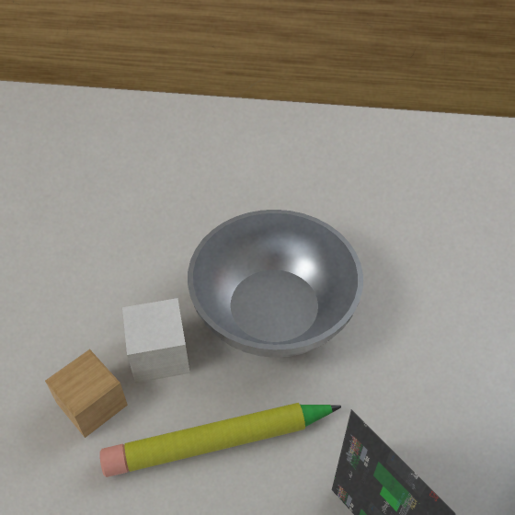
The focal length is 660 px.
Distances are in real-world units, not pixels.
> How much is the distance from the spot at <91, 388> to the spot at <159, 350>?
1.5 inches
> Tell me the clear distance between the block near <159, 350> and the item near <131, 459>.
1.4 inches
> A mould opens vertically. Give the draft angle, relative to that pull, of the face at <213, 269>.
35°
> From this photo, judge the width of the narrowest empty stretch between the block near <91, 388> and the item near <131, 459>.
0.6 inches
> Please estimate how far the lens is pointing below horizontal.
51°
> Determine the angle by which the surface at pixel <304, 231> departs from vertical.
19°
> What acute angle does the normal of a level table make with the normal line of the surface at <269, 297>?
0°
